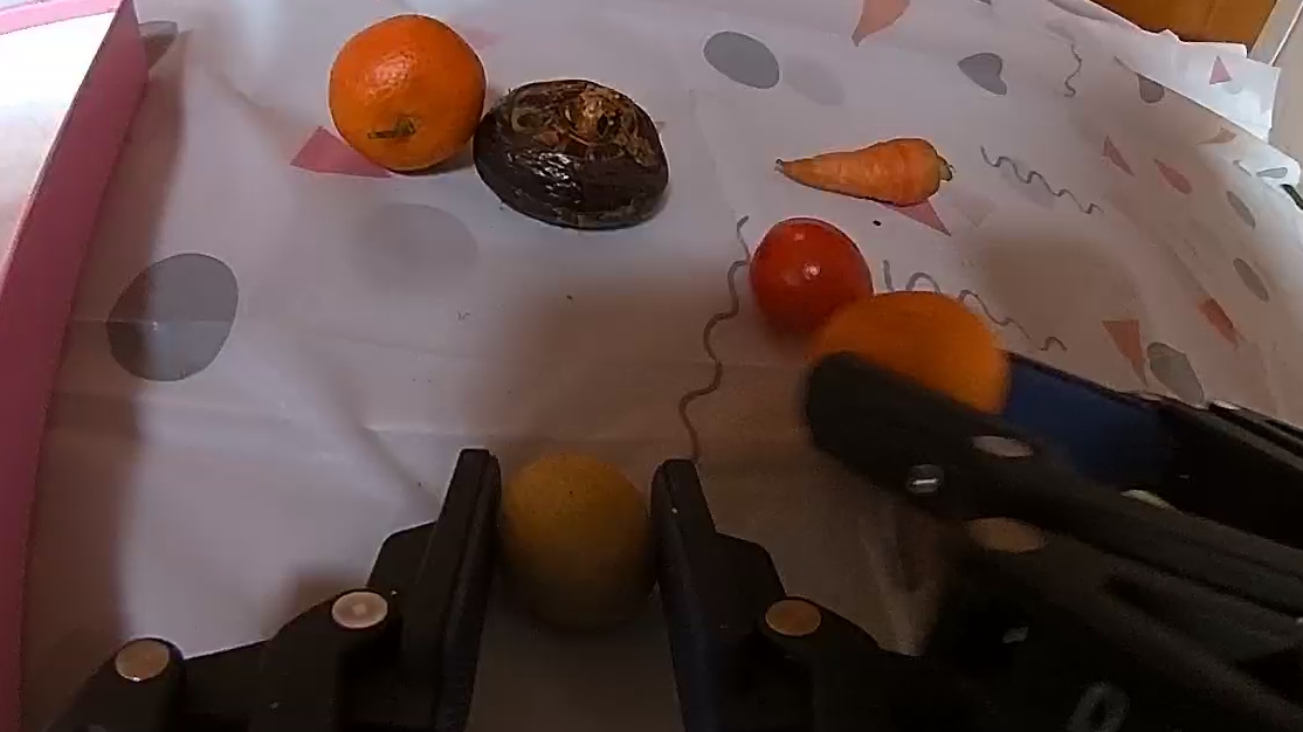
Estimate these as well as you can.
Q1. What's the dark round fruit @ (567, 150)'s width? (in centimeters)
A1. 4.7 centimeters.

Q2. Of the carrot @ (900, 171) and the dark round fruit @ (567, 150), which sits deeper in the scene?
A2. The carrot.

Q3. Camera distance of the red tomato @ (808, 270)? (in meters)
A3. 0.156 meters.

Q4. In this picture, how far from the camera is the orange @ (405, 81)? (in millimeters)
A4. 157 millimeters.

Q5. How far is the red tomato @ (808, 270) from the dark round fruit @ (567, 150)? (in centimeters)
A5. 6.2 centimeters.

